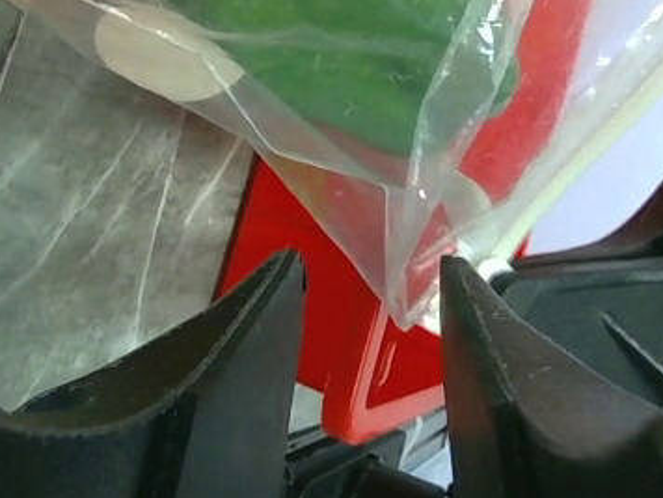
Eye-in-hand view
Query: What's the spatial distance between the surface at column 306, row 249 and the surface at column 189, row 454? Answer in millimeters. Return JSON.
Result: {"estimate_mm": 220}
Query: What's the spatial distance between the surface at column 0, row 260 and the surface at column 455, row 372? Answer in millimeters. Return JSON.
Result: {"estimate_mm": 151}
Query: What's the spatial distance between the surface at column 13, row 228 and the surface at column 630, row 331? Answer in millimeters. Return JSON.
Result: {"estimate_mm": 169}
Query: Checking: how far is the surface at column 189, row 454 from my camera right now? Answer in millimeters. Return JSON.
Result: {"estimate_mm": 75}
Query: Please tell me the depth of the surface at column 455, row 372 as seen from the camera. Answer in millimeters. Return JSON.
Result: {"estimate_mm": 112}
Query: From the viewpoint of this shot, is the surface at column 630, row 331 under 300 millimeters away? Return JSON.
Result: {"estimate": true}
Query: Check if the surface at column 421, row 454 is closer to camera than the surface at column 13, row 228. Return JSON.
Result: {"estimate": false}
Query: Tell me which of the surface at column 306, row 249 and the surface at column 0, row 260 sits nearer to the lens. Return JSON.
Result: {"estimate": "surface at column 0, row 260"}
